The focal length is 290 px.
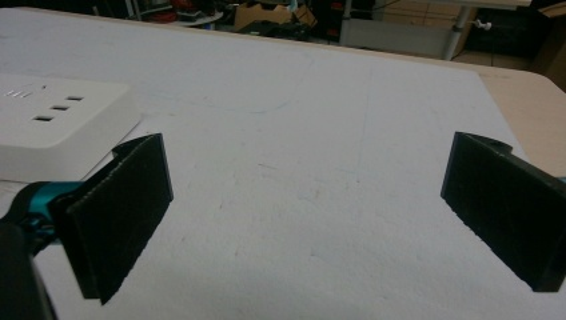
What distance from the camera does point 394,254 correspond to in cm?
14.7

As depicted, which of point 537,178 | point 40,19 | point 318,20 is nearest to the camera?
point 537,178

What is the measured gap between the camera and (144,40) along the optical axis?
404 mm

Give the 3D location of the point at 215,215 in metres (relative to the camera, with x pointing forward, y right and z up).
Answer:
(0.163, -0.038, -0.031)

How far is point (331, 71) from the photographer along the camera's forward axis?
0.34 metres

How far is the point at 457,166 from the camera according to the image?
8.9 cm

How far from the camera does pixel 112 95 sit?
20.7cm

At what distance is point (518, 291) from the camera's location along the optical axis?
0.439 feet

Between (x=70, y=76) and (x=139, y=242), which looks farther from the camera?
(x=70, y=76)

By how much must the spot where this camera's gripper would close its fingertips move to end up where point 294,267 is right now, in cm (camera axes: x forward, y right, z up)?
(2.7, -0.3, -4.5)

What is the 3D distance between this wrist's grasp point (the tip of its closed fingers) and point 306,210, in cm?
6.1

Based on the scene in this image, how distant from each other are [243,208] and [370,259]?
73 millimetres

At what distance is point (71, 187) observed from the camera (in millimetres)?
62

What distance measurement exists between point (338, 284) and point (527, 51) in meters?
2.63

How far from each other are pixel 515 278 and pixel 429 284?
1.75 inches

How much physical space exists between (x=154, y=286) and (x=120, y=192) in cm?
8.3

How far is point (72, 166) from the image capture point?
0.17 m

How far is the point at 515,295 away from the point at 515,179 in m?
0.10

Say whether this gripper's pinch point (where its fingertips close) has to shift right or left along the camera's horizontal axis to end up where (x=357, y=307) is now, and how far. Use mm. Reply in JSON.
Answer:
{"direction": "right", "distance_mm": 23}

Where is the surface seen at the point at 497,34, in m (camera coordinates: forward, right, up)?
(1.996, 1.487, 0.872)

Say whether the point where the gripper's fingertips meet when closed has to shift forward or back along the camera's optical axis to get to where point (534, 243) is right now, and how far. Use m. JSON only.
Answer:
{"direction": "back", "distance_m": 0.049}

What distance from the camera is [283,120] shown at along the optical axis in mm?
246

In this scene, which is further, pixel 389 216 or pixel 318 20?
pixel 318 20

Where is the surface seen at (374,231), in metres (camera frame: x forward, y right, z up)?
(0.158, 0.050, -0.039)

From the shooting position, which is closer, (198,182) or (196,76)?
(198,182)

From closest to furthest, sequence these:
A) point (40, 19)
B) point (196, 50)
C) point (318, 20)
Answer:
point (196, 50) < point (40, 19) < point (318, 20)

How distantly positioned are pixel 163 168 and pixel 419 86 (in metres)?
0.30
